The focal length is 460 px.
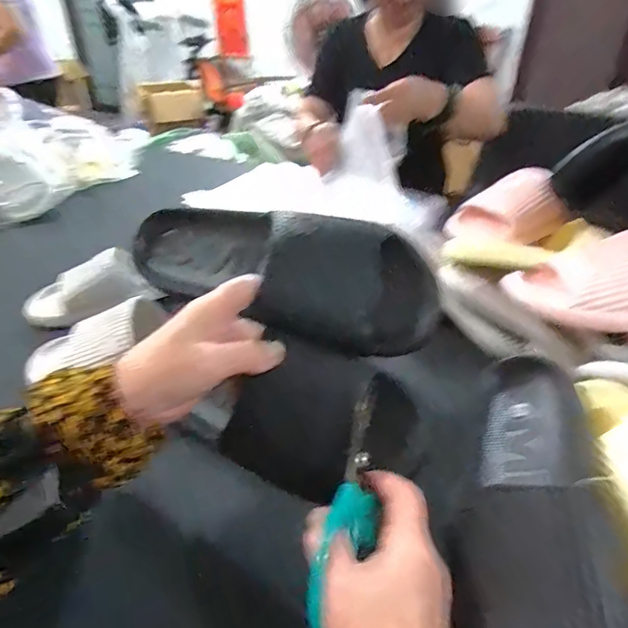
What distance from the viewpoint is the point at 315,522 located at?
27.8 cm

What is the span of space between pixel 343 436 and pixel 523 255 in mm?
316

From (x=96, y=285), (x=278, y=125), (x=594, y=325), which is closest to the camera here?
(x=594, y=325)

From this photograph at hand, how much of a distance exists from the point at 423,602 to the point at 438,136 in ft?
3.941

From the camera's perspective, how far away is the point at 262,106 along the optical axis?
260.7cm

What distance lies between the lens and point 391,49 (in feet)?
3.792

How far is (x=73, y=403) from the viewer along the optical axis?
28.2 centimetres

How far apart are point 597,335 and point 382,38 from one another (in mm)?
949

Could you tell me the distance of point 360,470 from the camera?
304 millimetres

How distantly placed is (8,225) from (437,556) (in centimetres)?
94.6

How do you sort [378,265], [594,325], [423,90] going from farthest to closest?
1. [423,90]
2. [594,325]
3. [378,265]

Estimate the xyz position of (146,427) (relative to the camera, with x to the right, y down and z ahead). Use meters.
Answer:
(-0.104, 0.070, 0.285)

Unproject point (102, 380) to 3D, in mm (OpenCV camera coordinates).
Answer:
(-131, 41, 284)

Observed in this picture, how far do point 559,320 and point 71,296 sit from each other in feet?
1.947

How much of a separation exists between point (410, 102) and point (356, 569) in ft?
2.566

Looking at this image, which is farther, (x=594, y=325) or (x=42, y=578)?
(x=594, y=325)

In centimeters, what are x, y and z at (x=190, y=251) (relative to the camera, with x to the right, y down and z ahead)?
(-11.6, -5.9, 42.9)

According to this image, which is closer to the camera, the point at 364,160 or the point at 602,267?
the point at 602,267

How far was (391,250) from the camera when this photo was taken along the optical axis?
14.38 inches

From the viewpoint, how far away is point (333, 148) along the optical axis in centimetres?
98.3

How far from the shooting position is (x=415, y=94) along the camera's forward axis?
0.810 meters

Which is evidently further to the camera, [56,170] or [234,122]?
[234,122]

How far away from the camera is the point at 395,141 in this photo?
112.4 cm
